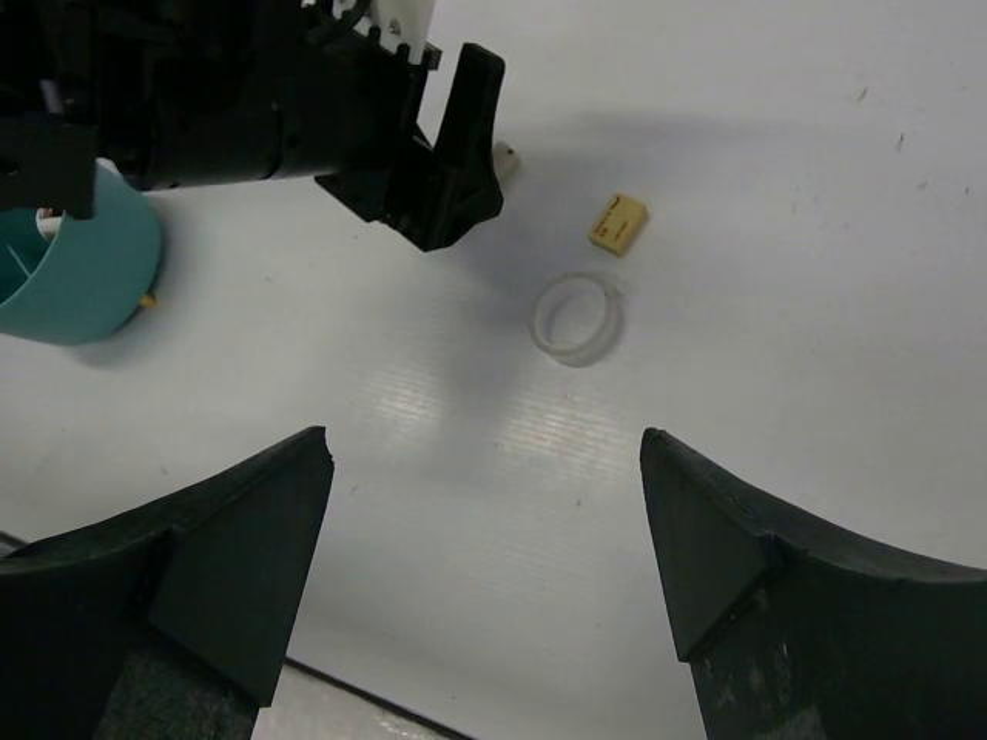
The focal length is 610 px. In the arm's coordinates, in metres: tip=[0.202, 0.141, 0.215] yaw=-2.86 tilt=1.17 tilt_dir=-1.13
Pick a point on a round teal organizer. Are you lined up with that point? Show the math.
Round teal organizer: at (73, 289)
Spot straight below the gripper: (626, 494)
Gap right in the image ≈ -0.366 m
Gap up in the image ≈ 0.142 m
Image right, in the arm's axes = (cos(yaw), sin(yaw)) = (cos(-2.86), sin(-2.86)) = (-0.961, -0.278)
Image up, in the arm's axes = (-sin(yaw), cos(yaw)) = (0.278, -0.961)
Move = gap right * image right + gap up * image up = -0.366 * (-0.961, -0.278) + 0.142 * (0.278, -0.961) = (0.391, -0.035) m
Target = tip + move = (0.202, 0.141) + (0.391, -0.035) = (0.593, 0.106) m
Distance to move = sqrt(0.391^2 + (-0.035)^2) = 0.393 m
Lined up (within 0.02 m)? 0.393 >= 0.02, so no
